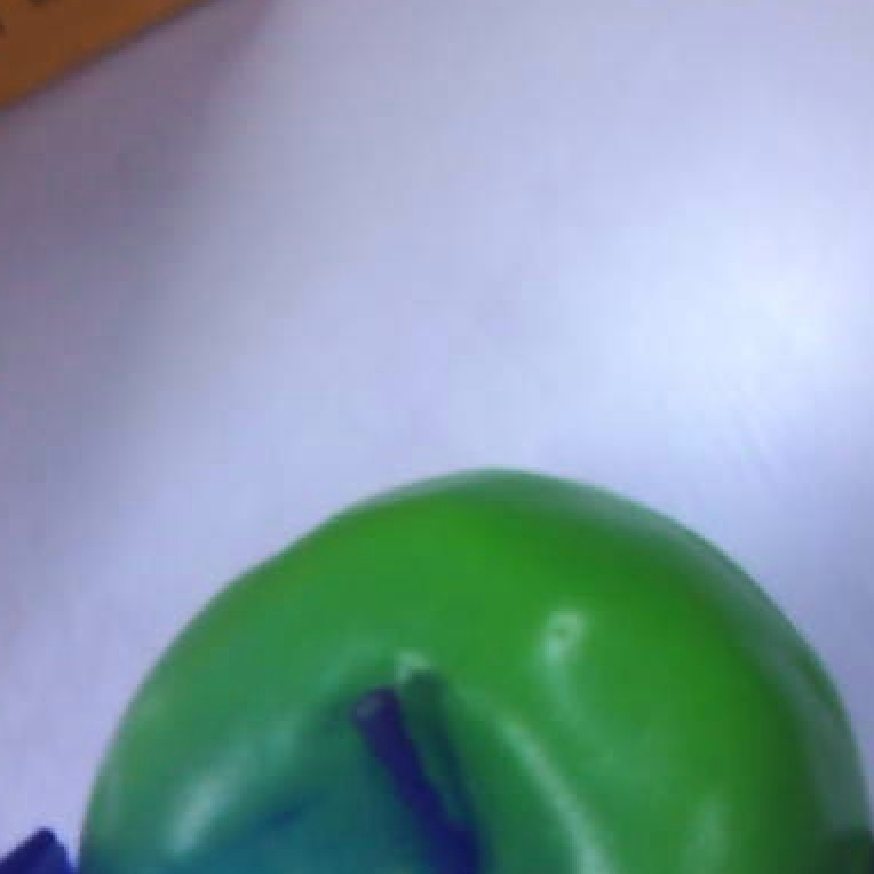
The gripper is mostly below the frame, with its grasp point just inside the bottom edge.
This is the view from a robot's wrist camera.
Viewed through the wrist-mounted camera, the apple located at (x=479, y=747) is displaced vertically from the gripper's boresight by 0.018 m up.
